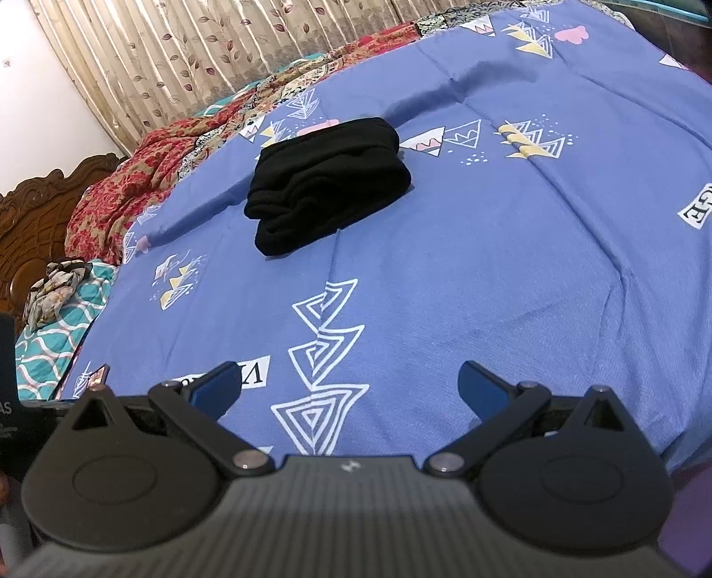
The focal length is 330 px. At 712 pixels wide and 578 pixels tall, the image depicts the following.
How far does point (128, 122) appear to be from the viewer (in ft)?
3.93

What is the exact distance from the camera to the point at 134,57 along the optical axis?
0.99 meters

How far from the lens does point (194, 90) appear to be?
3.850ft

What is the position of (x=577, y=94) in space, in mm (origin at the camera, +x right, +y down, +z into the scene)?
(370, -305, 374)

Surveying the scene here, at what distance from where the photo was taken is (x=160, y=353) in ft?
1.32

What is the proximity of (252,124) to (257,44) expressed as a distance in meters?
0.72

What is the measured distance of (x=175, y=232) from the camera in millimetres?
734

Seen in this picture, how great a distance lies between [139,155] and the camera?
39.71 inches

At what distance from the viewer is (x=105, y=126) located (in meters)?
1.15

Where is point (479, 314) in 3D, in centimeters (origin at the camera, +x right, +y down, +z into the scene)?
(9.5, 2.5, 22.8)

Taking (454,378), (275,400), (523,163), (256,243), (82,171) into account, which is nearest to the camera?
(454,378)

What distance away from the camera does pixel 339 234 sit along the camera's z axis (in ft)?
1.31

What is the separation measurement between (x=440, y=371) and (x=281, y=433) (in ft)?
0.43

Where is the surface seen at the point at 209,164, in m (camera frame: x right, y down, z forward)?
(-0.354, -0.293, 0.732)

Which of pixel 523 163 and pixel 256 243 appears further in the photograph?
pixel 256 243

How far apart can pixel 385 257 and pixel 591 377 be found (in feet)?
0.73

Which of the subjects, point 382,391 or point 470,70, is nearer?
point 382,391

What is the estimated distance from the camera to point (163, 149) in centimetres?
90.1

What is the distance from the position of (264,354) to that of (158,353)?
212 mm

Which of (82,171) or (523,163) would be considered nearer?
(523,163)

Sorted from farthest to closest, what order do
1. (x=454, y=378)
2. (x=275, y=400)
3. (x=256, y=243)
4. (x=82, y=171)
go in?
(x=82, y=171) > (x=256, y=243) > (x=275, y=400) > (x=454, y=378)

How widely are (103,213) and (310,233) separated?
2.812ft

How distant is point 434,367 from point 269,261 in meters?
0.29
